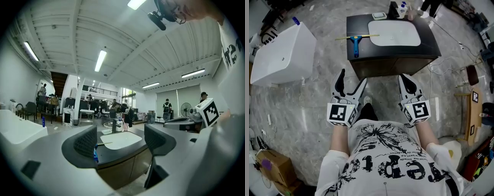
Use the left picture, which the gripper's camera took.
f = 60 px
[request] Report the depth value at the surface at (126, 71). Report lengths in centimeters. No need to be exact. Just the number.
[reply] 295
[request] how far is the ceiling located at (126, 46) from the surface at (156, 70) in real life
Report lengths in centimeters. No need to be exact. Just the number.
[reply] 194
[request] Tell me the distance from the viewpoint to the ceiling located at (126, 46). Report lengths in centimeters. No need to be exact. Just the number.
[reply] 152
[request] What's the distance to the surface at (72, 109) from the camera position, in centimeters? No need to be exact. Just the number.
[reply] 217
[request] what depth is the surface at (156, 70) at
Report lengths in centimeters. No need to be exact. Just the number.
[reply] 252
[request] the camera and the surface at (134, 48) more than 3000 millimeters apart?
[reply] nope
